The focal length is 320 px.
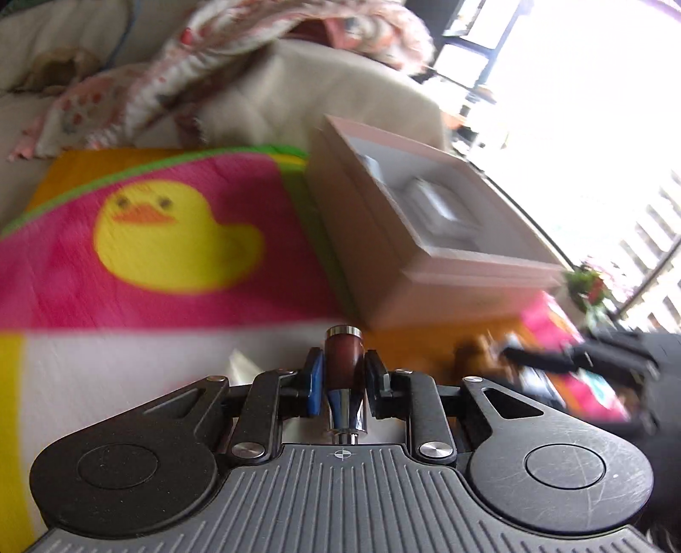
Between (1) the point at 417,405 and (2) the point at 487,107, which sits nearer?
(1) the point at 417,405

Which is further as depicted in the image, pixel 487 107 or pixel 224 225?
pixel 487 107

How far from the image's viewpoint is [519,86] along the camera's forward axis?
1.887 meters

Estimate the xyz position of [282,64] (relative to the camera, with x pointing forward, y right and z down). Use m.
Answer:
(0.274, -0.061, -0.226)

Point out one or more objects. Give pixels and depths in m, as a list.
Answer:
- duck mat [170,238]: 0.192 m
- red-brown metal-capped cylinder [343,362]: 0.125 m

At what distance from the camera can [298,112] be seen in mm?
327

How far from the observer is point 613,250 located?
1.546 meters

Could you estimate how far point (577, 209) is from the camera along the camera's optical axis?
176.7 cm

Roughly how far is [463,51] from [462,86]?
71.2cm

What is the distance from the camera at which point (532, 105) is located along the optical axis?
1.859 metres

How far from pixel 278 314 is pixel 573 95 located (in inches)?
101.98

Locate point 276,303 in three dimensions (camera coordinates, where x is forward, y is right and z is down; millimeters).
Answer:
(193, -39, 14)

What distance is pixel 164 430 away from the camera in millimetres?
60

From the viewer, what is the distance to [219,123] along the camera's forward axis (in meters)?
0.280

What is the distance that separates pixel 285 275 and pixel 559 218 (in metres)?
2.389

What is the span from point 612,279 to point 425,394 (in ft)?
5.951

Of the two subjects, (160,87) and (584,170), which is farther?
(584,170)

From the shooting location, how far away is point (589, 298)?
133.9 centimetres
